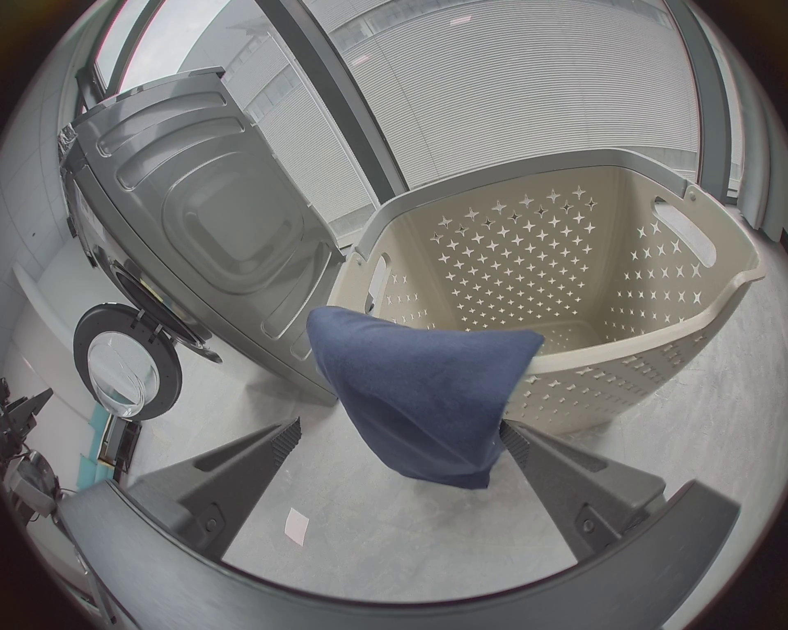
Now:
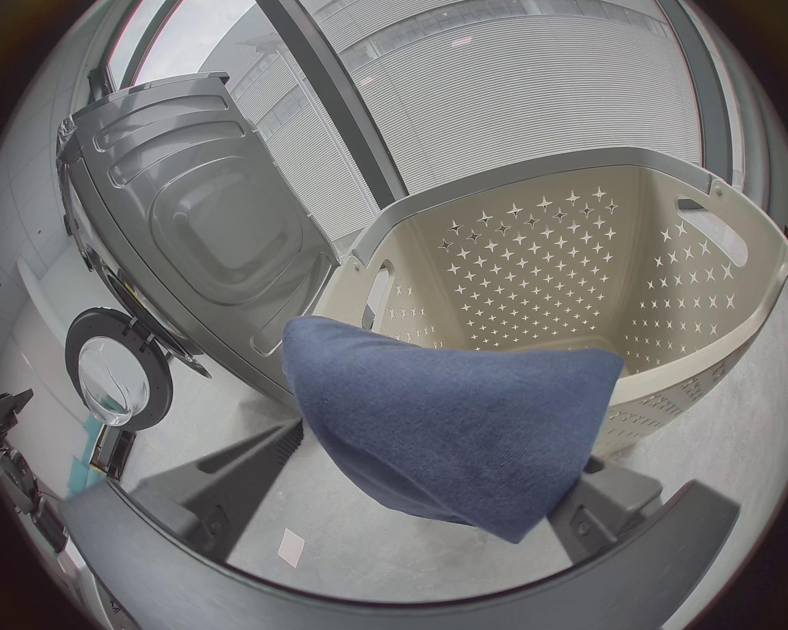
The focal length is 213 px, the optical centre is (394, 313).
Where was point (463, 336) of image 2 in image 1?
[454, 318]
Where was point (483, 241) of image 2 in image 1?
[470, 234]
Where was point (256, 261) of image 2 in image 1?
[263, 252]
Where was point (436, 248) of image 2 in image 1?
[428, 240]
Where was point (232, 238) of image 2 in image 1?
[239, 232]
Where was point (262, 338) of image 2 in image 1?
[270, 324]
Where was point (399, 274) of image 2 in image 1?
[395, 265]
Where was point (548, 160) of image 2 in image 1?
[531, 162]
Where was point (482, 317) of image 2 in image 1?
[470, 301]
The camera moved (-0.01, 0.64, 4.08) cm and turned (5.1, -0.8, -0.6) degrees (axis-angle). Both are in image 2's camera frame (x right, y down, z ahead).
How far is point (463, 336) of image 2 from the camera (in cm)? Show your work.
In image 1: (454, 318)
Lens distortion: small
Without the rotation = (454, 318) rotated by (-5.1, 0.8, 0.6) degrees = (457, 338)
Disparity in x = 457 − 463 = -6 px, too small to triangulate
Depth ≈ 39.9 cm
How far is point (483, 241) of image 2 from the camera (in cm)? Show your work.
In image 1: (470, 234)
Lens distortion: small
Without the rotation = (470, 234) rotated by (-5.1, 0.8, 0.6) degrees = (472, 255)
Disparity in y = 255 − 241 = 14 px
Pixels from centre = 255 − 313 = -58 px
Depth = (focal length × move down − pixels from centre × move ahead) / disparity = (213 × 0.64 − (-58) × 4.08) / 14 = (136.32 − (-236.64)) / 14 = 372.96 / 14 = 26.6 cm
